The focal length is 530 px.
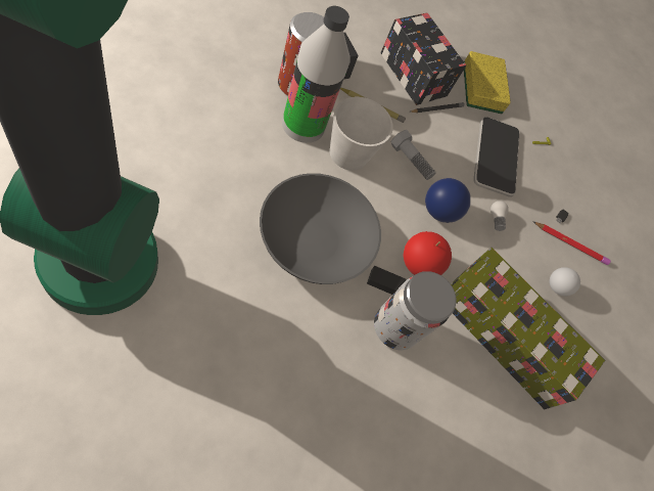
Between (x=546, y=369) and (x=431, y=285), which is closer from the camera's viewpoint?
(x=431, y=285)

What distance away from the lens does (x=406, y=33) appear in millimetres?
880

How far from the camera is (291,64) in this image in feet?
2.626

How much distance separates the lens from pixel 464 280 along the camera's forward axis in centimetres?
69.9

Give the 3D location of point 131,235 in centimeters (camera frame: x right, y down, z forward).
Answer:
(-20.1, -1.0, 54.7)

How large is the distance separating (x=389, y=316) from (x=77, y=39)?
46.5 centimetres

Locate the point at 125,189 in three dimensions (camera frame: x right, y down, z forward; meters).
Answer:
(-0.201, -0.056, 0.532)

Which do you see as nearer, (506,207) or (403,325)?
(403,325)

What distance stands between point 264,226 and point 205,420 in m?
0.252

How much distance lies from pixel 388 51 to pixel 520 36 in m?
0.326

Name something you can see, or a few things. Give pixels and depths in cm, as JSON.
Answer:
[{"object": "bolt", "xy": [412, 153], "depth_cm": 83.8}, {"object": "bowl", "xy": [320, 228], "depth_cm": 76.0}, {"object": "cup", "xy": [361, 129], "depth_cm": 83.0}, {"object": "sponge", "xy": [486, 83], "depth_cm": 94.1}]

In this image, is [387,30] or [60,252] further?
[387,30]

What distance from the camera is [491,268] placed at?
2.355 feet

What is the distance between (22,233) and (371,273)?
0.422 m

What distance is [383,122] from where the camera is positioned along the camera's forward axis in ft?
2.606

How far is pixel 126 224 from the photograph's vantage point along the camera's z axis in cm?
51.7

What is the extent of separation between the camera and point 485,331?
2.361ft

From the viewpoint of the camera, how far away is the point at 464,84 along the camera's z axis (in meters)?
0.971
